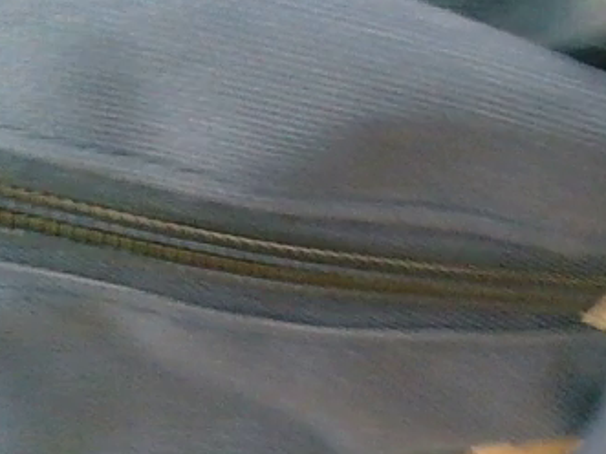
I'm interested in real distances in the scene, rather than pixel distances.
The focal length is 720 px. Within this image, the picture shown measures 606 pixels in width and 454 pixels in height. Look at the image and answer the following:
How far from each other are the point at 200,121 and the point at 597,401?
85mm

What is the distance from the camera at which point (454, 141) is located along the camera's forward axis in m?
0.097

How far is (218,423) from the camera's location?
11.8 cm

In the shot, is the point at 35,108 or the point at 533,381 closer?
the point at 35,108

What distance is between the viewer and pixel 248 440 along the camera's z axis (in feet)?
0.396

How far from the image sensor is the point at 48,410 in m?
0.112

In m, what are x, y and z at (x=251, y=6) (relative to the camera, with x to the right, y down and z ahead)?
(-0.006, -0.028, 0.096)

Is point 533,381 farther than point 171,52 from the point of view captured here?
Yes

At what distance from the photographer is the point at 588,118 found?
99 millimetres

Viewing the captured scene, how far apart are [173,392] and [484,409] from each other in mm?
53

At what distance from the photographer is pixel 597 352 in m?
0.118

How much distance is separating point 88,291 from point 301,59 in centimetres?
4.3

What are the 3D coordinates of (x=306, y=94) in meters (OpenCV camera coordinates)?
(0.001, -0.017, 0.094)

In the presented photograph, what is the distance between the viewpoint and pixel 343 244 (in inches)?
4.05

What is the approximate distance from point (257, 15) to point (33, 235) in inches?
1.63

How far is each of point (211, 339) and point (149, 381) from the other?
0.044 feet

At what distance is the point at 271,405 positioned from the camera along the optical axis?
0.117 metres

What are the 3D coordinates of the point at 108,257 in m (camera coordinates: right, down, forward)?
(-0.026, 0.004, 0.101)

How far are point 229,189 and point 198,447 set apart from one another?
49mm

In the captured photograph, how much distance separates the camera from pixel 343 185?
3.85 inches
